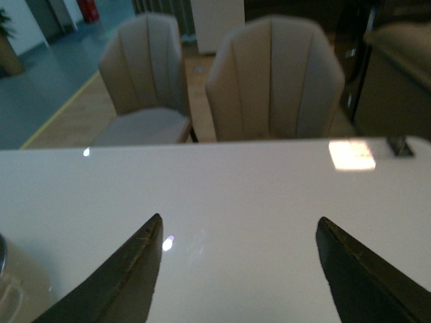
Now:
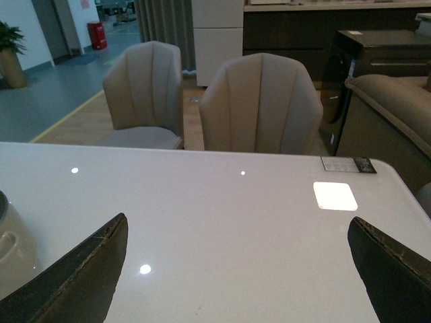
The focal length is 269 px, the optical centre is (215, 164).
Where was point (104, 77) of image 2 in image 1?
[100, 60]
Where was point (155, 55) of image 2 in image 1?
[151, 30]
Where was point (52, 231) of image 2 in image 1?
[64, 253]
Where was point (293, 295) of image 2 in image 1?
out of view
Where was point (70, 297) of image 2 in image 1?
on the gripper
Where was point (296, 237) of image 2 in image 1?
hidden
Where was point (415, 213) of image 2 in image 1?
out of view
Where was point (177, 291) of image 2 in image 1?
out of view
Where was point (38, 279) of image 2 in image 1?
on the gripper
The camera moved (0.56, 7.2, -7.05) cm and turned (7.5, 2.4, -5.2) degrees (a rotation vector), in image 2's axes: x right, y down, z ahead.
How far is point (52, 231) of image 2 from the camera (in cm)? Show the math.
In image 1: (64, 253)
Lens distortion: small
Without the rotation = (64, 253) rotated by (-7.5, -2.4, 5.2) degrees = (31, 281)
Parallax in y = 281 - 231 = 50 px
Pixels from centre = 281 - 164 = 117 px
Depth = (focal length · move down - pixels from centre · move ahead) / parallax = (269 · 7.2 - 117 · (-7.05)) / 50 = (1936.8 - (-824.85)) / 50 = 2761.65 / 50 = 55.2 cm
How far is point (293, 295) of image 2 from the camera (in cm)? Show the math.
In image 1: out of view, so can't triangulate
Estimated depth ≈ 43.9 cm
